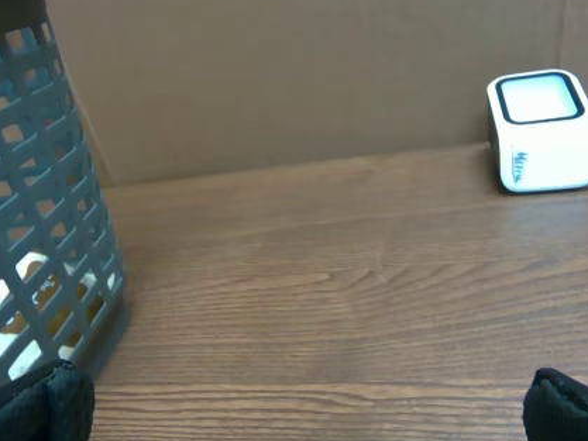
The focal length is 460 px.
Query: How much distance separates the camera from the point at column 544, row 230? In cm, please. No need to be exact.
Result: ~40 cm
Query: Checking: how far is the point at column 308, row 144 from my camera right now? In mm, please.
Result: ~650 mm
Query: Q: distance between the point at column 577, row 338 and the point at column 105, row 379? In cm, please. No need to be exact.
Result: ~34 cm
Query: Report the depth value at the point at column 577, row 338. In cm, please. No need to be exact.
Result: ~29 cm
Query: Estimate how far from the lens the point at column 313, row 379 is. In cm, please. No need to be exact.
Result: ~31 cm
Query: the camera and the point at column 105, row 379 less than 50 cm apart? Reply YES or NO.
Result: YES
